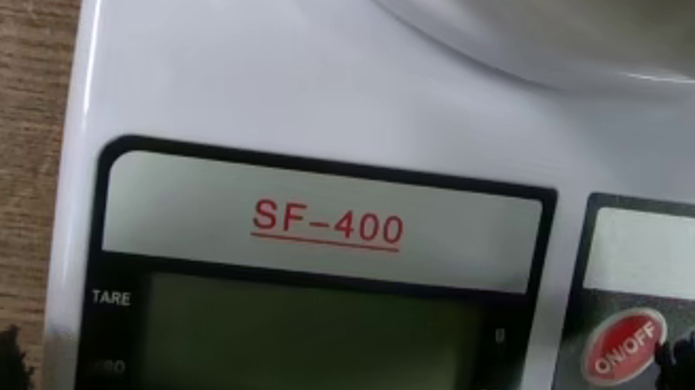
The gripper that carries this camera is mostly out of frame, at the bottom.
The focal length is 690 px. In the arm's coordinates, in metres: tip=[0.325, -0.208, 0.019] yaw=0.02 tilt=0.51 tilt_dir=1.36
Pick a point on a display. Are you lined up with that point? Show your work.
Display: pixel (259, 346)
Where the gripper would land: (347, 359)
Error right in the picture ≈ -0.013 m
Error up in the picture ≈ 0.002 m
Picture right, in the arm's axes = (cos(yaw), sin(yaw)) = (cos(0.02), sin(0.02)) = (1.000, 0.020)
Picture up, in the arm's axes = (-sin(yaw), cos(yaw)) = (-0.020, 1.000)
Move = error right * picture right + error up * picture up = -0.013 * (1.000, 0.020) + 0.002 * (-0.020, 1.000) = (-0.013, 0.002) m
Target = tip + move = (0.325, -0.208) + (-0.013, 0.002) = (0.312, -0.206) m
Length of the move = sqrt((-0.013)^2 + 0.002^2) = 0.013 m
Lined up (within 0.02 m)? 0.013 < 0.02, so yes
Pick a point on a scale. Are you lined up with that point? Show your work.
Scale: pixel (395, 240)
Where the gripper would land: (347, 359)
Error right in the picture ≈ 0.006 m
Error up in the picture ≈ 0.019 m
Picture right, in the arm's axes = (cos(yaw), sin(yaw)) = (cos(0.02), sin(0.02)) = (1.000, 0.020)
Picture up, in the arm's axes = (-sin(yaw), cos(yaw)) = (-0.020, 1.000)
Move = error right * picture right + error up * picture up = 0.006 * (1.000, 0.020) + 0.019 * (-0.020, 1.000) = (0.006, 0.019) m
Target = tip + move = (0.325, -0.208) + (0.006, 0.019) = (0.331, -0.189) m
Length of the move = sqrt(0.006^2 + 0.019^2) = 0.01992 m
Lined up (within 0.02 m)? 0.01992 < 0.02, so yes
